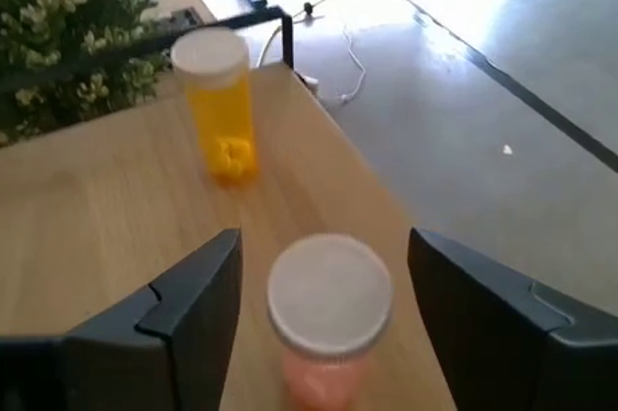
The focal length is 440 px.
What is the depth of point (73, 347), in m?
0.037
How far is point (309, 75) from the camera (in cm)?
184.8
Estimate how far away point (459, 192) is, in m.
1.432
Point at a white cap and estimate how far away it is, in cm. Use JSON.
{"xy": [329, 281], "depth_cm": 9.3}
